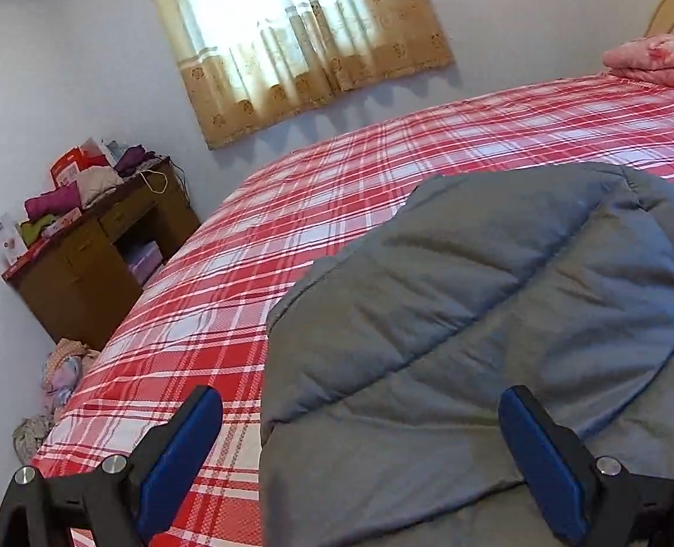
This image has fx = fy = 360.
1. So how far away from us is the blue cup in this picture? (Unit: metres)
blue cup not visible
2. From this vantage point, how far off is pixel <450, 34>? (Unit: metres)
1.6
